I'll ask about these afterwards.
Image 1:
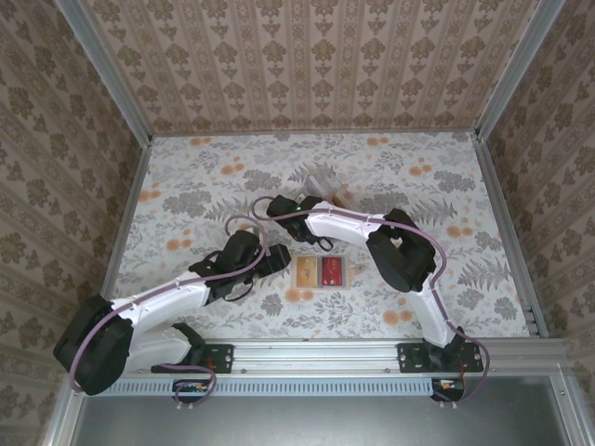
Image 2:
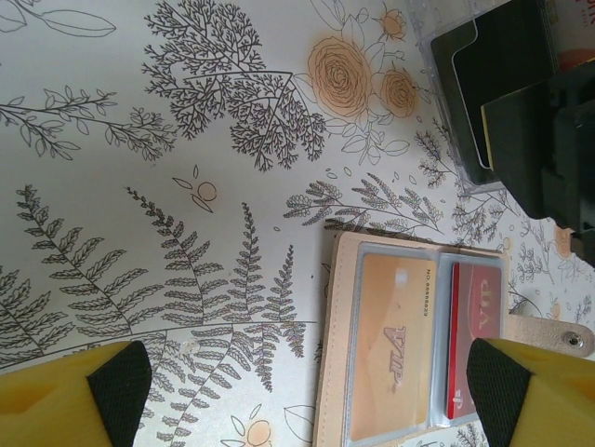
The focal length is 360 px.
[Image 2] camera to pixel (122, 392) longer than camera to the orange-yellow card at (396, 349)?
Nope
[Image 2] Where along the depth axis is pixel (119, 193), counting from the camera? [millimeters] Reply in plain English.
Its depth is about 122 mm.
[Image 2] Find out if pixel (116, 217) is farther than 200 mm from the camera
Nope
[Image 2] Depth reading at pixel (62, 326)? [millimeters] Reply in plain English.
Maybe 112 mm.
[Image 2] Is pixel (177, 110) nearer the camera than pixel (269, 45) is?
Yep
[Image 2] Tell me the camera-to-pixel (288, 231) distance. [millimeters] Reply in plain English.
159 mm.
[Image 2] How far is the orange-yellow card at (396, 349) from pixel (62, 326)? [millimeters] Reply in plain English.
approx 143 mm
